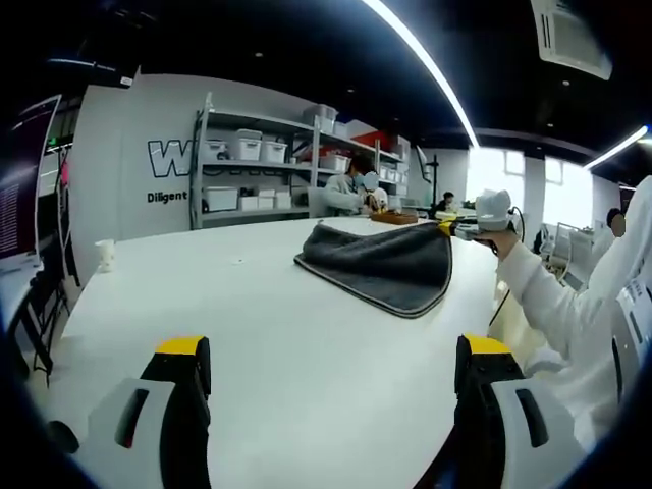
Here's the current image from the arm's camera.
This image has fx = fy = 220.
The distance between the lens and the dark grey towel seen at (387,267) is 0.487 m.
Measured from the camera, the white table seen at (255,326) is 0.294 m away.
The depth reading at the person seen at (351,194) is 1.735 m.
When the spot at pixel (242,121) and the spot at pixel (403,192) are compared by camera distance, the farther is the spot at pixel (403,192).
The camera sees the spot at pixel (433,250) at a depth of 0.457 m.
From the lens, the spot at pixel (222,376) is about 0.189 m away.
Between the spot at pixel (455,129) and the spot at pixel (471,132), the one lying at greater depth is the spot at pixel (455,129).
